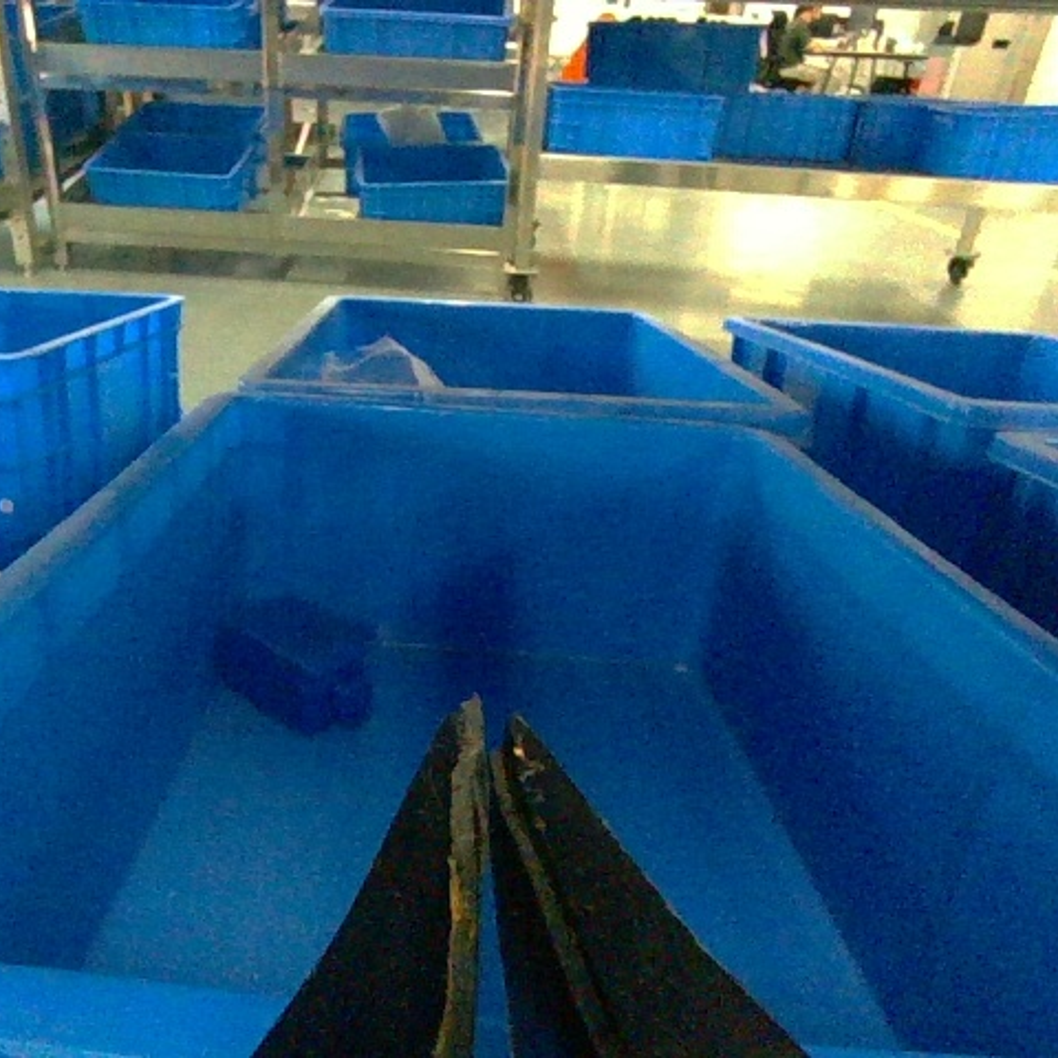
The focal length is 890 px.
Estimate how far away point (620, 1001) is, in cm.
6.3
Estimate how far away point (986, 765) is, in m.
0.28
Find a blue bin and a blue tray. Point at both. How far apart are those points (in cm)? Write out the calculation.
Blue bin: pixel (69, 375), depth ≈ 68.7 cm
Blue tray: pixel (598, 362), depth ≈ 96.6 cm
Difference in the image plane ≈ 47.3 cm
Depth difference = 96.6 − 68.7 = 27.9 cm
Total distance = √(difference in the image plane² + depth difference²) = √(47.3² + 27.9²) = 54.9 cm
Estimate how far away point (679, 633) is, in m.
0.54
